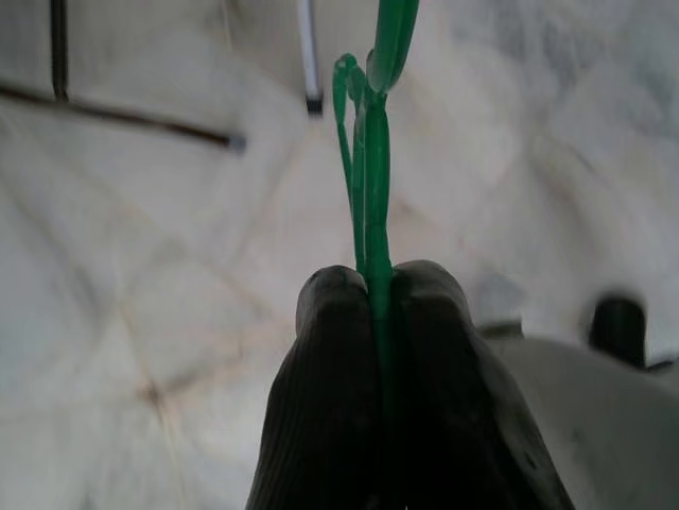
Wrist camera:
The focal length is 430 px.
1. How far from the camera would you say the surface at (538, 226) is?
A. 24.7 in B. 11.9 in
A
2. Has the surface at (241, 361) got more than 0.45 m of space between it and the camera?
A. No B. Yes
B
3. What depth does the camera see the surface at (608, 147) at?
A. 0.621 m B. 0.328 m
A
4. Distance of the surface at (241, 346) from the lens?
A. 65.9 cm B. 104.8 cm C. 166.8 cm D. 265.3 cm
A
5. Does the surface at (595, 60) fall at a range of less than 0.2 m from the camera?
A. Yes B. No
B
